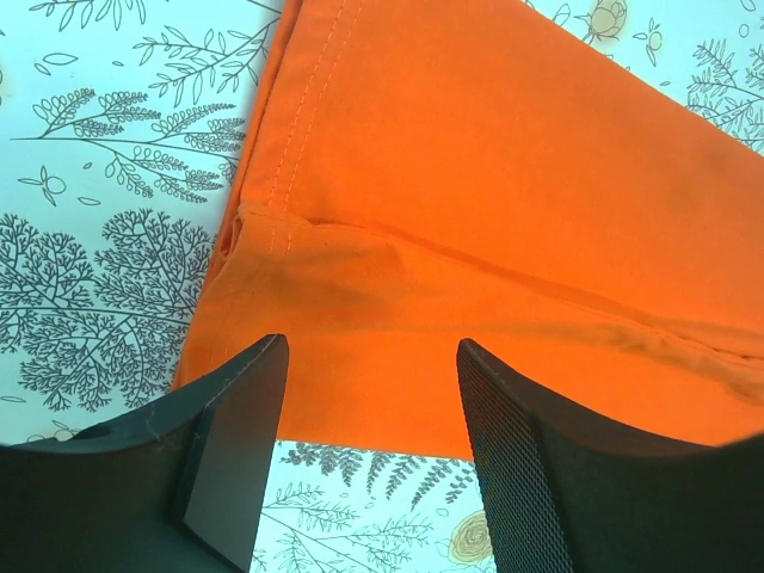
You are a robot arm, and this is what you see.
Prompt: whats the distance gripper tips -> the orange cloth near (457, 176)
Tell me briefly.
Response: My estimate: 90mm.

